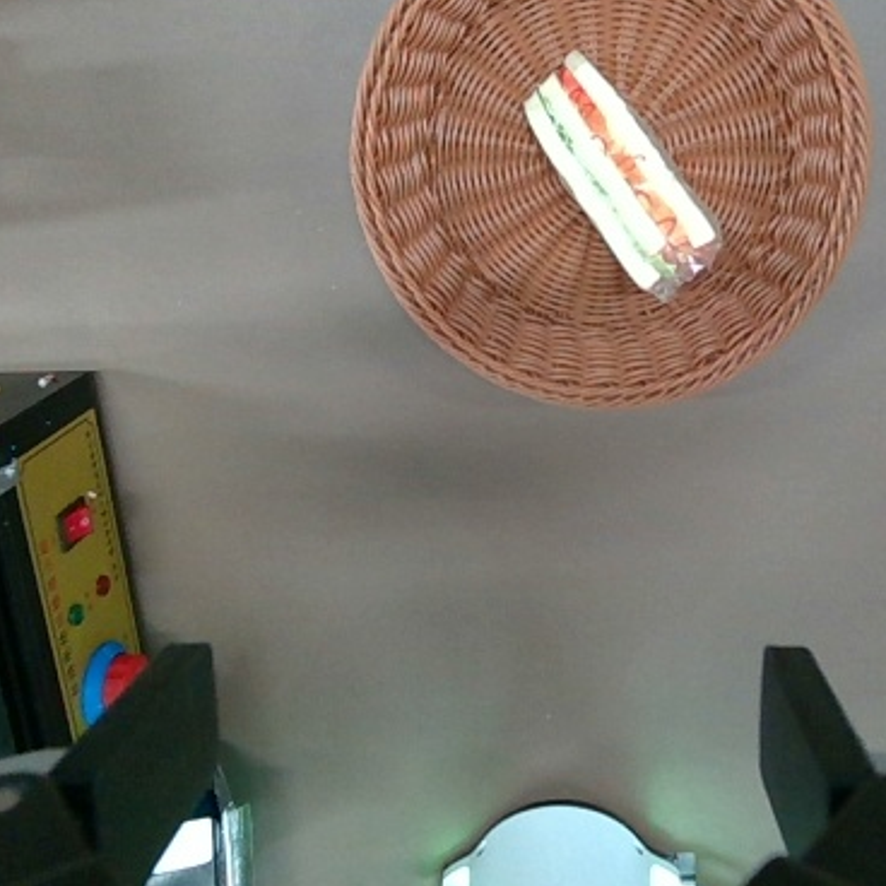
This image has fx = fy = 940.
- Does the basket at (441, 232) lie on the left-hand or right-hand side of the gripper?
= left
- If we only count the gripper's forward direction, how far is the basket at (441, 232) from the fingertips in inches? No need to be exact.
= 17
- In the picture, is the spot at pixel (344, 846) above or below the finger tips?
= below
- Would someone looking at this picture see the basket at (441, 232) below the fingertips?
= no
